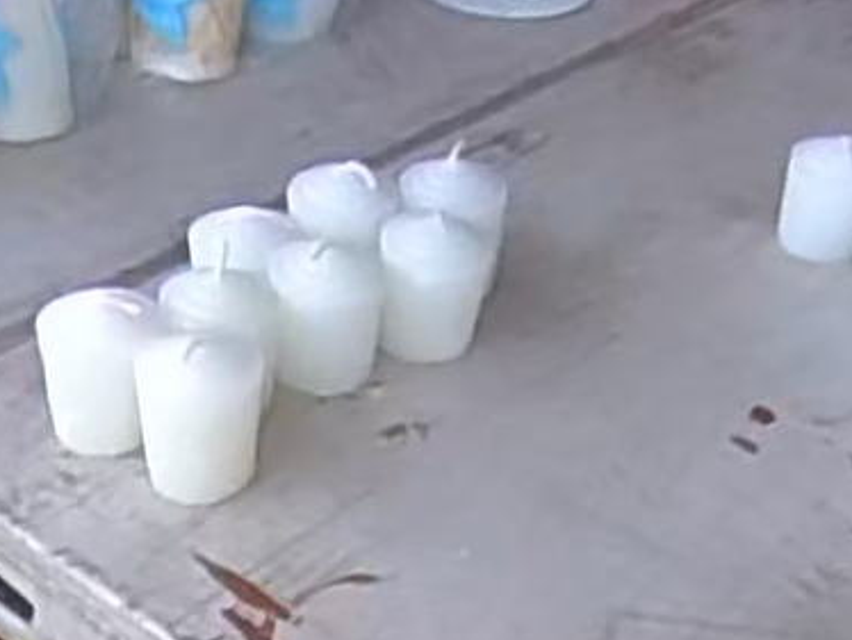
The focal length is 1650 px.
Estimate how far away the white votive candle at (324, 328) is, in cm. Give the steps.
Edge pixels: (324, 239), (324, 398)
Actual span ≈ 5.3 cm
Span in the image = 398 − 239 = 159 px
Distance from the camera = focal length × actual span ÷ span in the image = 1650 × 5.3 ÷ 159 = 55.0 cm
